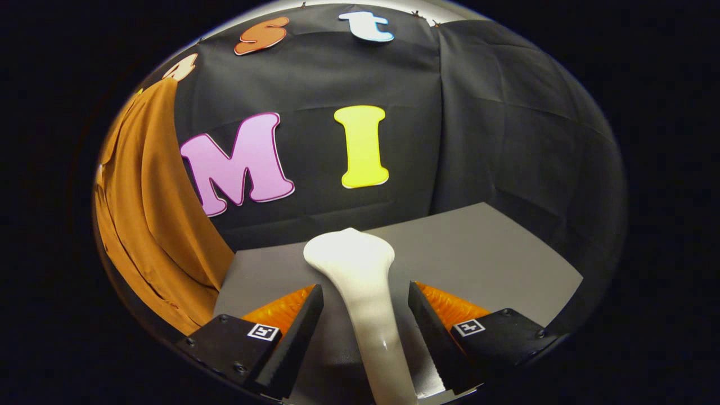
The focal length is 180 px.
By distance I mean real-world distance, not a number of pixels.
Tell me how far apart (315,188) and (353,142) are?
220mm

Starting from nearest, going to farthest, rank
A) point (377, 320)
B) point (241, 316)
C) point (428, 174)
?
point (377, 320) → point (241, 316) → point (428, 174)

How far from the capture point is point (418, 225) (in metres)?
0.308

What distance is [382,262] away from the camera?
0.194 m

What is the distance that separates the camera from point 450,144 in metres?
0.696

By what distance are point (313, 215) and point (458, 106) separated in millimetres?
786

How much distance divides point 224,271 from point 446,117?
92.4 centimetres

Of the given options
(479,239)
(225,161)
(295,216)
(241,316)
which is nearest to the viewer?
(241,316)

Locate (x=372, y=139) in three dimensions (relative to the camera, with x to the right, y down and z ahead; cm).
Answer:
(2.9, -28.4, 60.1)

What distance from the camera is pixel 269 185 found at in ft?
1.719

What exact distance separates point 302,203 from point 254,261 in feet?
1.240

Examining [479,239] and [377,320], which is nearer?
[377,320]

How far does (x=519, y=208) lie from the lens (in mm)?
530

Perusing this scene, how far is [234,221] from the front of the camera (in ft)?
1.702

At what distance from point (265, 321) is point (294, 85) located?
639 millimetres

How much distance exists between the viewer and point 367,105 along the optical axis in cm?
53.4

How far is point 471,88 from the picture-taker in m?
0.498

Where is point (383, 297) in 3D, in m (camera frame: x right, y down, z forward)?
(0.017, 0.091, 0.149)

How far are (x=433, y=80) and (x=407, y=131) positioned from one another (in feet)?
1.091

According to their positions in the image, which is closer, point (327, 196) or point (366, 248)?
point (366, 248)

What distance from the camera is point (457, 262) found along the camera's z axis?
228mm

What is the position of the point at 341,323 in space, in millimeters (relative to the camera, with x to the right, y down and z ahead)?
(-25, 143, 165)

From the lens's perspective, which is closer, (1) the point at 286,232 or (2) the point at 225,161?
(2) the point at 225,161
